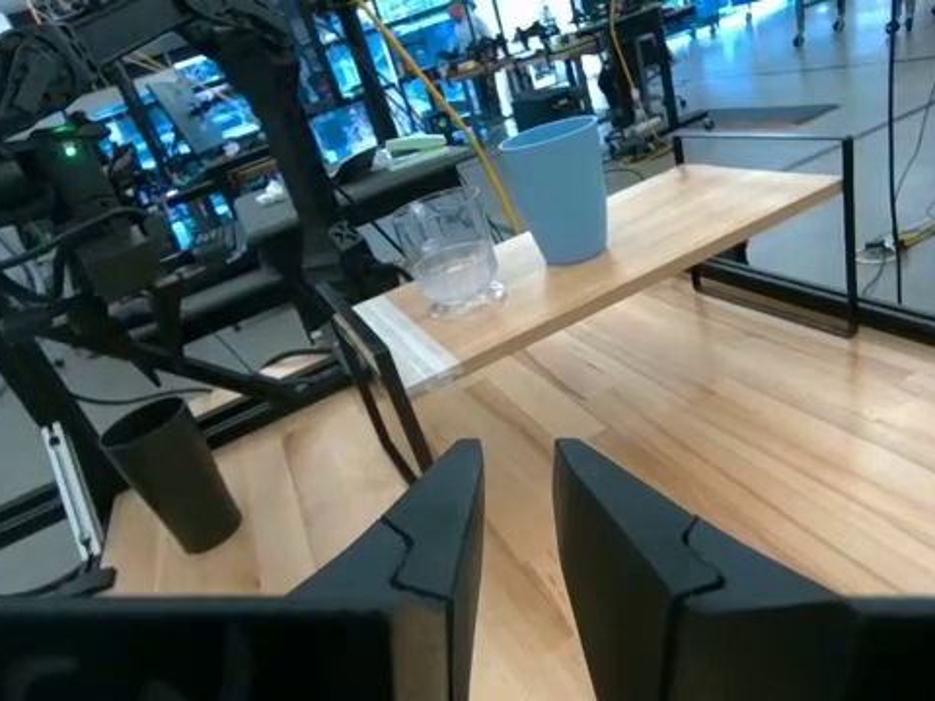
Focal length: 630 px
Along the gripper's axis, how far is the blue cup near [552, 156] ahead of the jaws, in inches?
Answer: 15.8 inches
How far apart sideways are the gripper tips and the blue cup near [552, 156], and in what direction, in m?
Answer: Right by 0.053 meters
